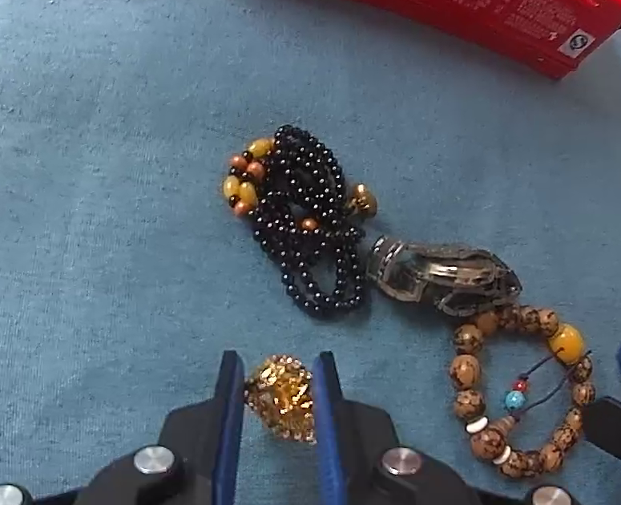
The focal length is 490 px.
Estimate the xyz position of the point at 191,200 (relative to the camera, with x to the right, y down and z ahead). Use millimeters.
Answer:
(-38, -16, 153)

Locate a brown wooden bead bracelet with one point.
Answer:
[519,393]

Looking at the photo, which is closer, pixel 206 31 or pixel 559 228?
pixel 206 31

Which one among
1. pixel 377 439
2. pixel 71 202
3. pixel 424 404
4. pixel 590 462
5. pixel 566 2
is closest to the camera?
pixel 377 439

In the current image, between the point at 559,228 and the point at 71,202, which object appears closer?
the point at 71,202

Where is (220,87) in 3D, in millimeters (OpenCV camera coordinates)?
(-32, -60, 170)

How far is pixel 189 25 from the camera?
17.5cm

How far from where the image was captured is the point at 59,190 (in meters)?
0.14

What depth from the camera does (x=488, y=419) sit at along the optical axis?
0.521 ft

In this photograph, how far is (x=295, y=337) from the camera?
0.15 meters

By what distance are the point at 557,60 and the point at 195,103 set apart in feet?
0.67

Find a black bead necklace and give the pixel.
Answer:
[304, 221]

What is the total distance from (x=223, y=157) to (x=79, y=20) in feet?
0.27

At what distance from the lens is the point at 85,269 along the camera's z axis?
134 mm

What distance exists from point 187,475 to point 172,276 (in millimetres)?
76

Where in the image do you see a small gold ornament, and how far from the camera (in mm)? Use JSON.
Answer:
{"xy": [281, 397], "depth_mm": 126}

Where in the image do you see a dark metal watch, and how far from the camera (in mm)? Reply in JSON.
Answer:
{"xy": [444, 273], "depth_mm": 157}

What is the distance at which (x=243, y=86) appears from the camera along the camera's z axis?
0.570 feet

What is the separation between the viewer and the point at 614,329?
0.21 m

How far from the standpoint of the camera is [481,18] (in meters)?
0.22

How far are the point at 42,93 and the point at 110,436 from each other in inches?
4.50
